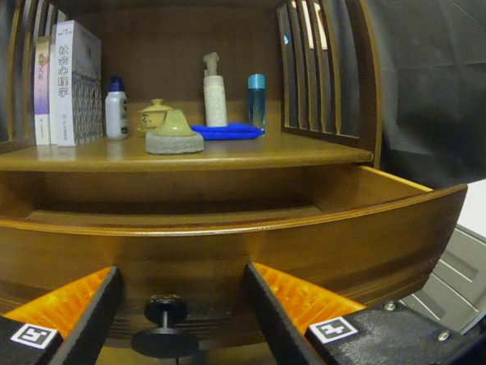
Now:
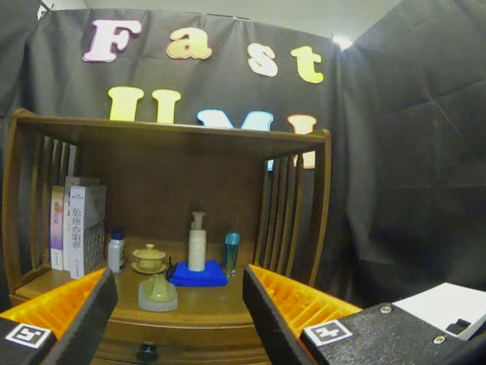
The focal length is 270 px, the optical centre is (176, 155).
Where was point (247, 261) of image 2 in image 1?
[275, 124]
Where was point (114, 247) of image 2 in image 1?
[112, 101]
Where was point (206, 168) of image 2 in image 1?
[213, 20]
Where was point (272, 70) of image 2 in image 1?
out of view
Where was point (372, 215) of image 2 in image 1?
[396, 100]
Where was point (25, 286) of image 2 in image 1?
out of view
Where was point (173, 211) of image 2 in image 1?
[181, 68]
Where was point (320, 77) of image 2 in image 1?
out of view
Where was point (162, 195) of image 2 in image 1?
[165, 51]
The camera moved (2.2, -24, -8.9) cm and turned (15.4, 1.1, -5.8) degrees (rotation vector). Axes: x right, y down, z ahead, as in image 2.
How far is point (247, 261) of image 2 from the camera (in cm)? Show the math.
In image 1: (275, 124)
Lens distortion: too large to triangulate
Estimated depth ≈ 70.9 cm
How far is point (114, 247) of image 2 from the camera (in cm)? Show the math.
In image 1: (112, 101)
Lens distortion: too large to triangulate
Estimated depth ≈ 58.3 cm
